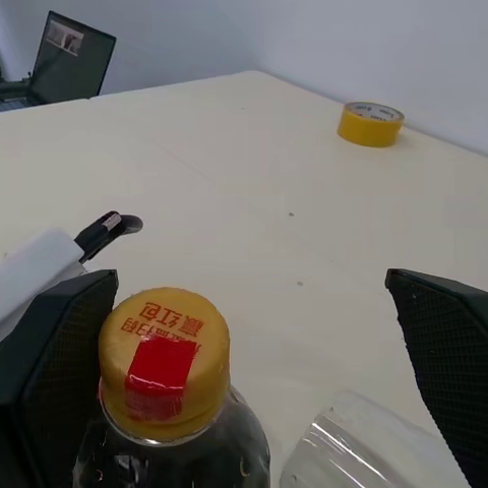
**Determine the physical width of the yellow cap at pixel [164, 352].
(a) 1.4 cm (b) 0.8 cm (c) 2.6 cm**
c

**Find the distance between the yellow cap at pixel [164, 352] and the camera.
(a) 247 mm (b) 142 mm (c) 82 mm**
c

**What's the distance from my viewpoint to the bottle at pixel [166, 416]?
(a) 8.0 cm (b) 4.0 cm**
a

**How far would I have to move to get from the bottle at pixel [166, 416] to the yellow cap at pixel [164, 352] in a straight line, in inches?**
0.5 in

